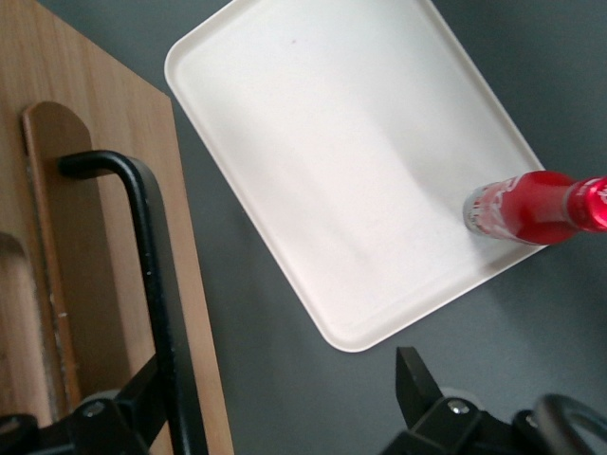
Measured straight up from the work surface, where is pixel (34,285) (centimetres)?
It's 28.4 centimetres up.
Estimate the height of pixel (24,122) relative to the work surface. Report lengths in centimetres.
It's 27.5 centimetres up.
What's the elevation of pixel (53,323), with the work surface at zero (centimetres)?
Its height is 28.0 centimetres.
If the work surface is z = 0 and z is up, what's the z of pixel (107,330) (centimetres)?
Its height is 25.7 centimetres.
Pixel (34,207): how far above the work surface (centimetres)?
Its height is 27.8 centimetres.
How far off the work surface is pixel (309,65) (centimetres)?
Its height is 0.0 centimetres.
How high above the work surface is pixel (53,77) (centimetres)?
It's 25.4 centimetres up.
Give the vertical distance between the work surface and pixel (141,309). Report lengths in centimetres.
Its height is 23.2 centimetres.
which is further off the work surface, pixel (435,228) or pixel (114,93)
Pixel (114,93) is higher.
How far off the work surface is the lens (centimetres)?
It's 38.9 centimetres up.
